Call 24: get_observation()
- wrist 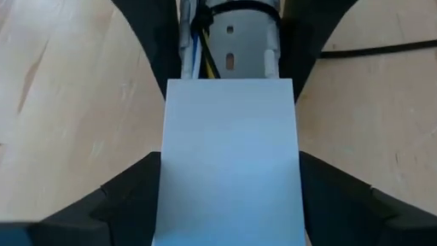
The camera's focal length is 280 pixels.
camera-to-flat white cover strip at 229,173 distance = 0.092 meters
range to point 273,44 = 0.118 meters
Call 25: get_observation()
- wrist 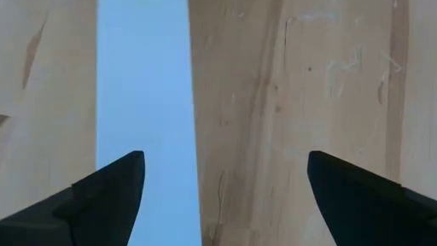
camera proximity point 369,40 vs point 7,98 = Point 7,98
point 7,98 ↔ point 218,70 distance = 0.147 meters
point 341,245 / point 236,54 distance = 0.151 meters
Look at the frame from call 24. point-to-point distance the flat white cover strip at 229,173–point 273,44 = 0.059 meters
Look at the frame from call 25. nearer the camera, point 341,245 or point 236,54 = Point 341,245
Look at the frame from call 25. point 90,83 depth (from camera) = 0.189 meters
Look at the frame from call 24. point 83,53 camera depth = 0.188 meters
